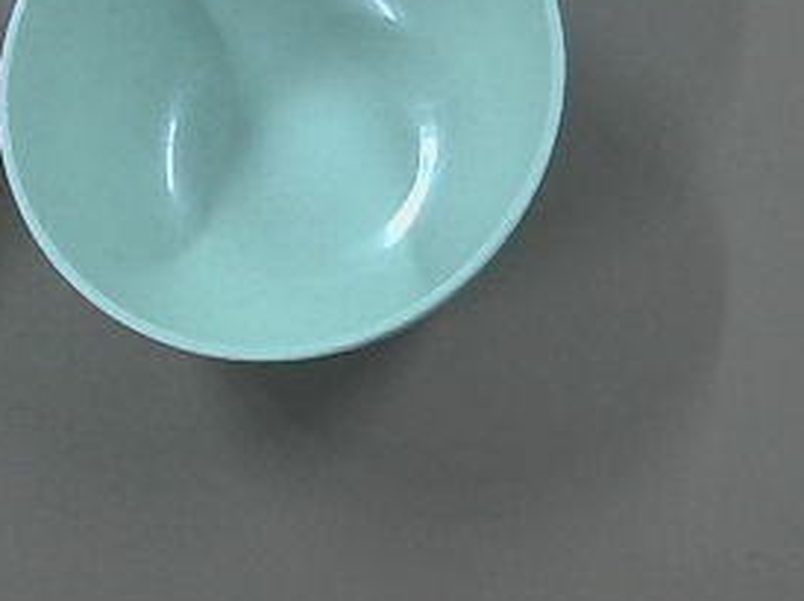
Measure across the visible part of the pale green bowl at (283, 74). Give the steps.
Physical span ~ 13.4 cm
Opposite edges: (1, 86), (561, 86)
Span in pixels = 561 - 1 = 560 px
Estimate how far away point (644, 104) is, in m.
0.369
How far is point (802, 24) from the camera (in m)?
0.368
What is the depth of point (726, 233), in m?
0.360
